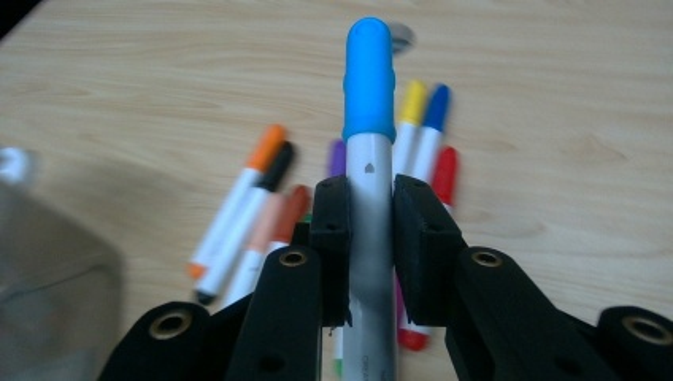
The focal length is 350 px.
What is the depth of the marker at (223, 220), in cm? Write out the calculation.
Actual size ~ 13.3 cm
Edges: (191, 276), (280, 126)
Size in the image = sqrt((280 - 191)**2 + (276 - 126)**2) = 174 px
Depth = focal length * actual size / size in the image = 350 * 13.3 / 174 = 26.8 cm
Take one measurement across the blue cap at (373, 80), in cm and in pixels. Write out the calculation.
Actual size ~ 2.0 cm
Edges: (343, 80), (394, 80)
Size in the image = 394 - 343 = 51 px
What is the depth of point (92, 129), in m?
0.356
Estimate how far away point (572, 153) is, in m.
0.238
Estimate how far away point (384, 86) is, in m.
0.122
